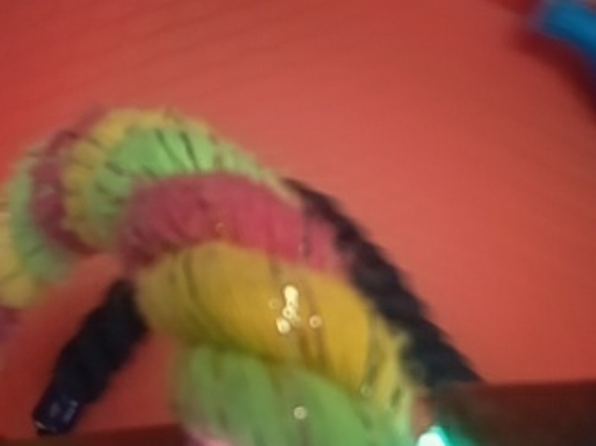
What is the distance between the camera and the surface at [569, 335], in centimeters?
19.9 cm
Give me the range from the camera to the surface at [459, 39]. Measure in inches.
8.2 in
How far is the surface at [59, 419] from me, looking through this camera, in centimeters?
17.4 cm
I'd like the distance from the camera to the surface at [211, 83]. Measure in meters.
0.196 m
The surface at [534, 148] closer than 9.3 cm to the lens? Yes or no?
no
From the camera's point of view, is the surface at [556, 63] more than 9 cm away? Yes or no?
yes
